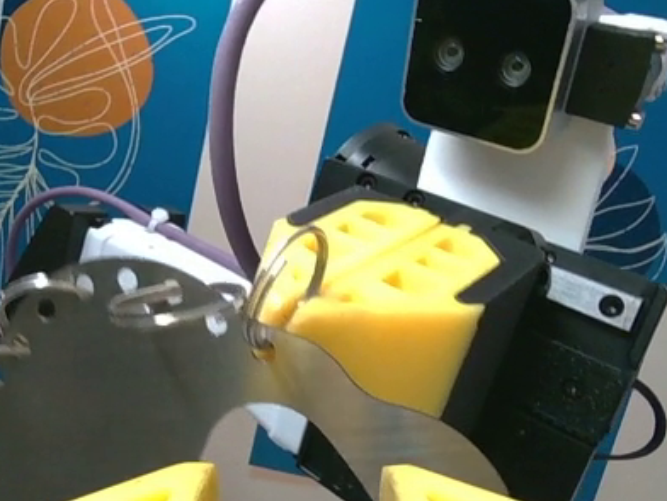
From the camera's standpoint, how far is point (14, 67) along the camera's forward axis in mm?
688

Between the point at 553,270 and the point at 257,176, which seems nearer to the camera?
the point at 553,270

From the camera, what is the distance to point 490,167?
7.55 inches

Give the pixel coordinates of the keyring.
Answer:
(259, 331)

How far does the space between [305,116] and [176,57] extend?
149 mm

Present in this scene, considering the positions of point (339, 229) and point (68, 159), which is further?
point (68, 159)

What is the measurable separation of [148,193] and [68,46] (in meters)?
0.173

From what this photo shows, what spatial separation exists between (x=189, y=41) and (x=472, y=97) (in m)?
0.574

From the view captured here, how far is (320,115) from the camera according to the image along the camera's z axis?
2.333ft

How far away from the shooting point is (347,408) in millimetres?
118

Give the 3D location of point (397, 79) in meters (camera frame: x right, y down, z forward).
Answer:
(0.066, -0.179, 0.707)

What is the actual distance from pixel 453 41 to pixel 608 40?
37mm

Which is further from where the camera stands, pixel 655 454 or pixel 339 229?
pixel 655 454

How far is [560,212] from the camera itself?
0.188m

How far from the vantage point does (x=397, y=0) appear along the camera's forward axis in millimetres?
691

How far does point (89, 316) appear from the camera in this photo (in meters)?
0.112

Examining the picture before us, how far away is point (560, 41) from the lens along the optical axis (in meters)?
0.162

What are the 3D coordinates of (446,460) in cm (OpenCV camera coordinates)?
(2.1, 3.9, 12.6)
